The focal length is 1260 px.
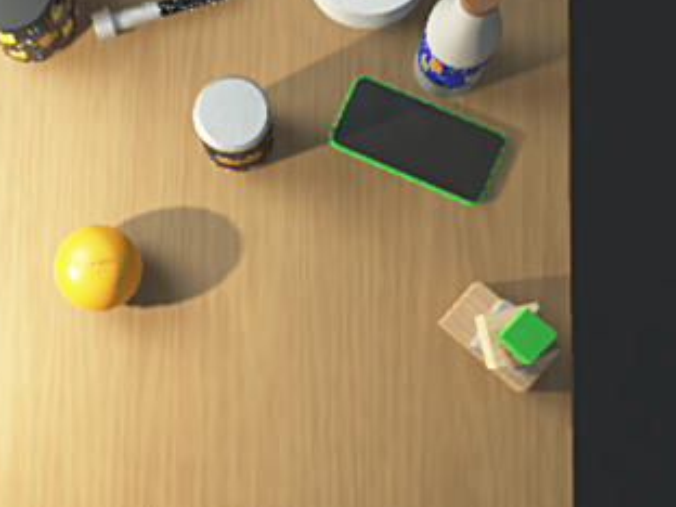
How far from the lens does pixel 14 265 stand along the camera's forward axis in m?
1.16

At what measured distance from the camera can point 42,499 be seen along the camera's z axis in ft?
3.75

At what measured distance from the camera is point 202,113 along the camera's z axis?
1060 mm

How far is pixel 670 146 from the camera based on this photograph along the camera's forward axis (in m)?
2.02

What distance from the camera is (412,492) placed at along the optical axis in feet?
3.79

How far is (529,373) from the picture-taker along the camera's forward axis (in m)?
1.13

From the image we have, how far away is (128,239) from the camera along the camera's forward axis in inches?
44.24

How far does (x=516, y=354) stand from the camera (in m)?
1.00

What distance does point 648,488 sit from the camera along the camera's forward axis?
1973 mm
